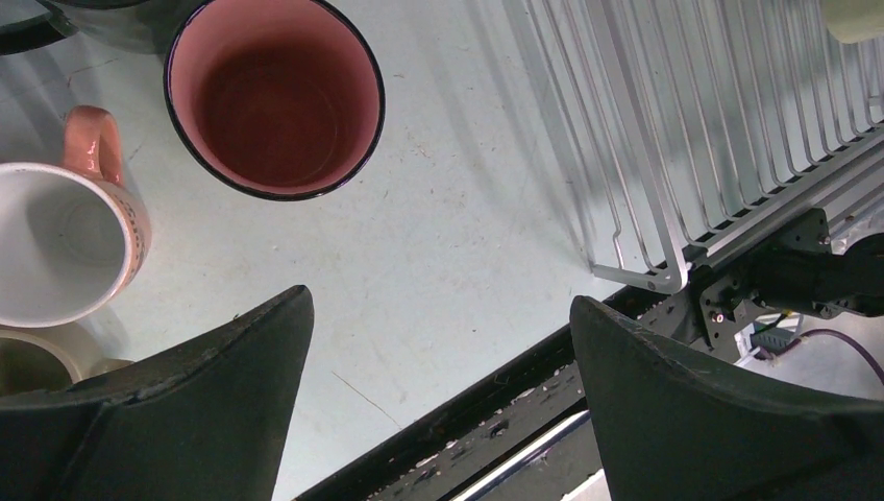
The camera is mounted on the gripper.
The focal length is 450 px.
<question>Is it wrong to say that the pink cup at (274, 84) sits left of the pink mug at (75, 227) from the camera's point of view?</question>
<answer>yes</answer>
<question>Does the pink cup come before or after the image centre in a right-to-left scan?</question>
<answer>after</answer>
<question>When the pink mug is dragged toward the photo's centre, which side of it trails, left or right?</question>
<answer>left</answer>
